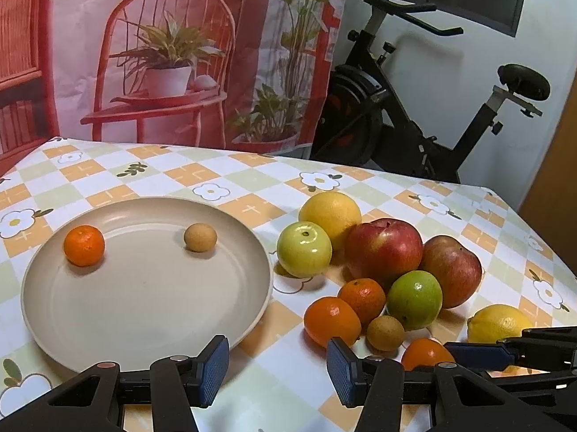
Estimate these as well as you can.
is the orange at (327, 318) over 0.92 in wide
Yes
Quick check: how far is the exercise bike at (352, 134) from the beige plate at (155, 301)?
130.2 cm
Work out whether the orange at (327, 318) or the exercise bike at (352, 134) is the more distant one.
The exercise bike
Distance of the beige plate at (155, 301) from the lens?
23.8 cm
